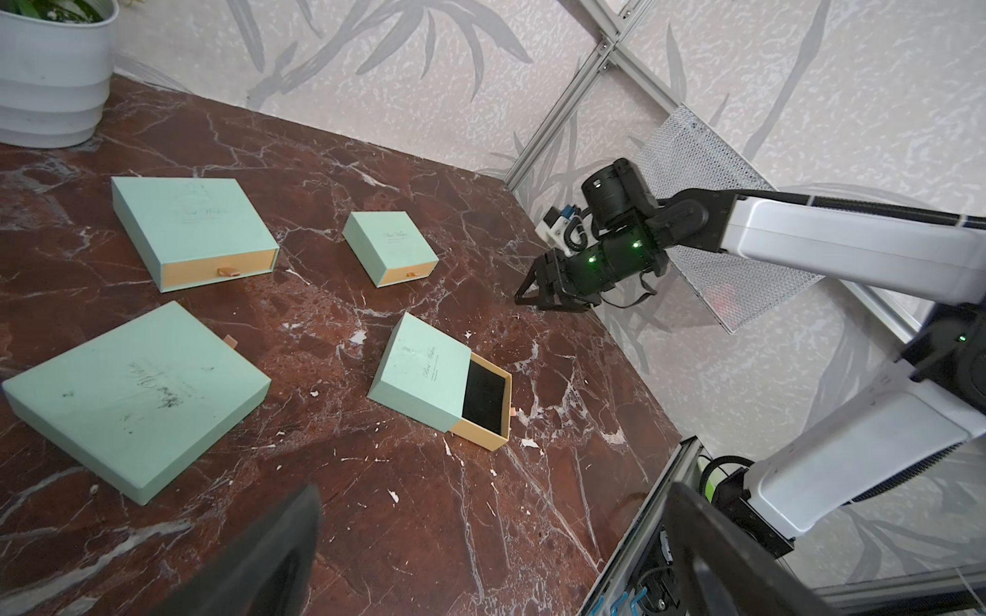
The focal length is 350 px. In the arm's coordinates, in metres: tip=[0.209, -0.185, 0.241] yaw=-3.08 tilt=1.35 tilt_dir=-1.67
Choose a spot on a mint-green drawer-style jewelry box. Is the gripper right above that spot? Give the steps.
Mint-green drawer-style jewelry box: at (392, 249)
Going straight down, the gripper lands: below the image
Error right in the image ≈ -0.018 m
Error up in the image ≈ 0.337 m
Image right, in the arm's axes = (cos(yaw), sin(yaw)) = (cos(-3.08), sin(-3.08)) = (-0.998, -0.062)
Image up, in the arm's axes = (-sin(yaw), cos(yaw)) = (0.062, -0.998)
Move = error right × image right + error up × image up = -0.018 × (-0.998, -0.062) + 0.337 × (0.062, -0.998) = (0.039, -0.335) m
Target = tip + move = (0.209, -0.185) + (0.039, -0.335) = (0.248, -0.520) m
Distance to move = √(0.039² + (-0.335)²) = 0.337 m
Lined up (within 0.02 m)? 0.337 ≥ 0.02, so no
